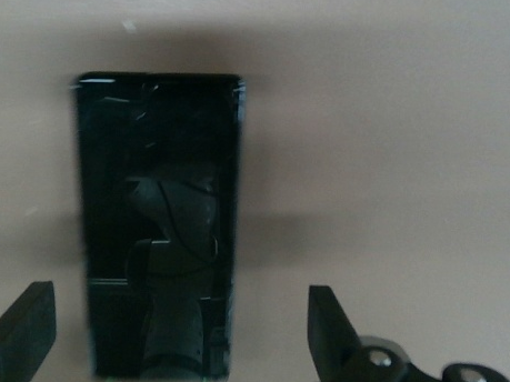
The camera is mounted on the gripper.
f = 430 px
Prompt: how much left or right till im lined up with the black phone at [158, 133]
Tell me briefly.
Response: 1.1cm left, roughly.

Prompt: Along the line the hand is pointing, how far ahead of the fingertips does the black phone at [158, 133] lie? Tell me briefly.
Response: The black phone at [158, 133] is 1.2cm ahead.

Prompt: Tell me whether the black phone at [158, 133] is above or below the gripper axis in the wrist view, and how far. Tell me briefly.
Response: The black phone at [158, 133] is 6.1cm up.

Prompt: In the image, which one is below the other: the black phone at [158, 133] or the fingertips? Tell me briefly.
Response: In the image, the fingertips are below the black phone at [158, 133].

